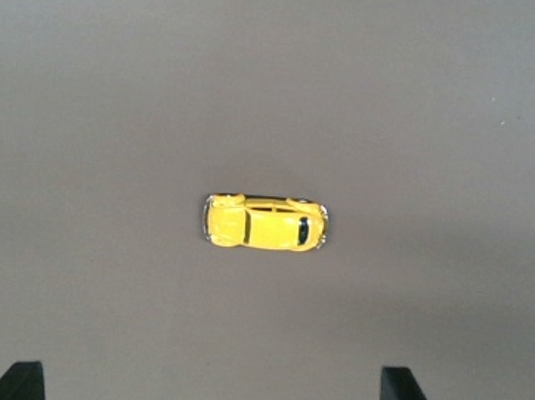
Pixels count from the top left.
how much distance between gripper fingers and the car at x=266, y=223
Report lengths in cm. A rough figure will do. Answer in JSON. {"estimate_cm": 34}
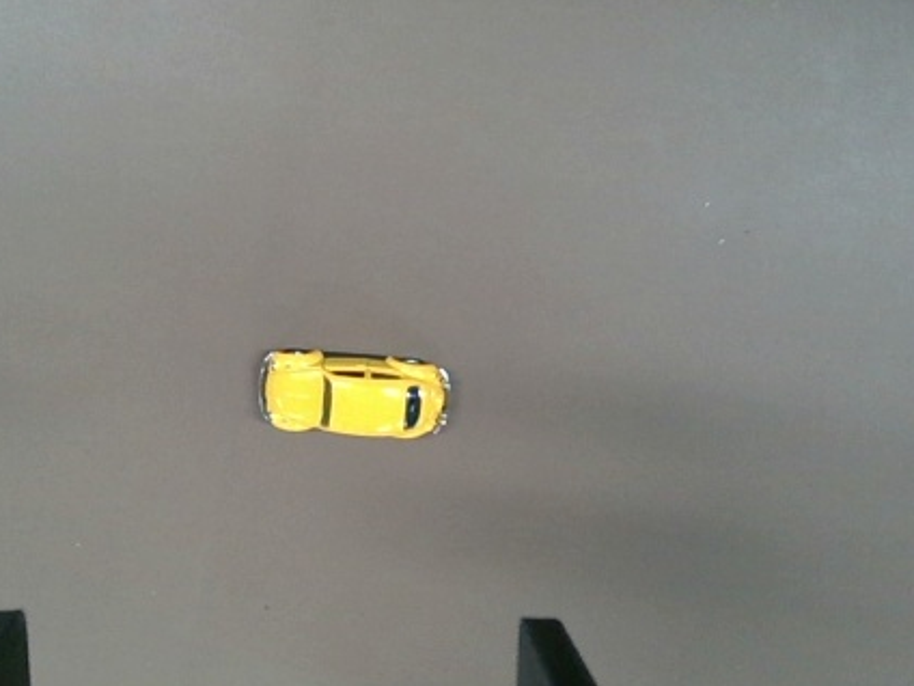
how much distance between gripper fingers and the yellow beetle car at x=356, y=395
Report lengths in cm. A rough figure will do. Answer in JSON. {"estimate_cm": 31}
